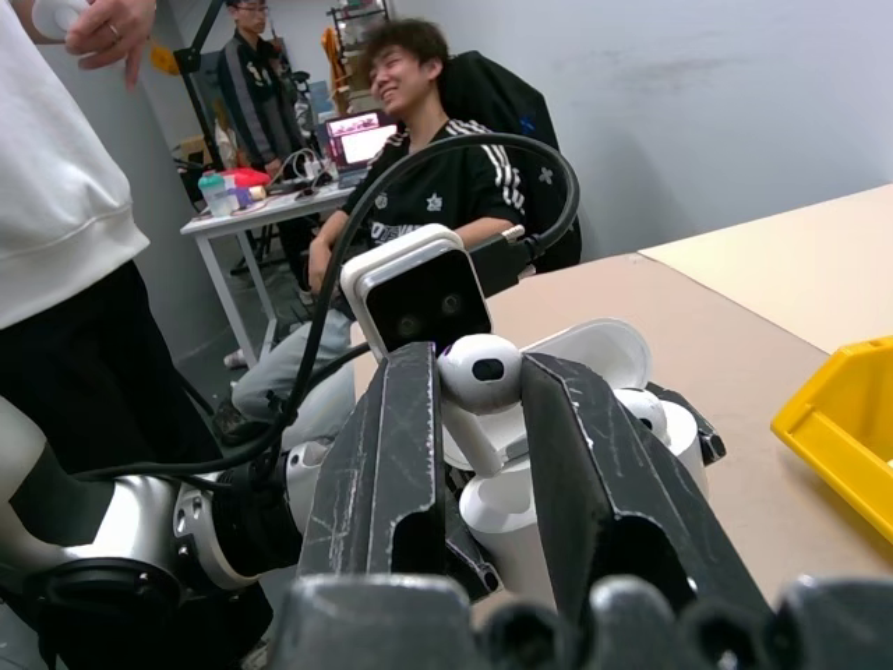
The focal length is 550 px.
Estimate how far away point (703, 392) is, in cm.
42.7
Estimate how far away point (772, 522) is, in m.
0.30
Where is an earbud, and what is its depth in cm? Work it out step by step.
Location: (479, 369)
Edges: (479, 335), (479, 413)
Size in the image = 413 - 335 = 78 px
Real size ~ 1.5 cm
Distance = focal length * real size / size in the image = 550 * 1.5 / 78 = 10.6 cm
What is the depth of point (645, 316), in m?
0.57
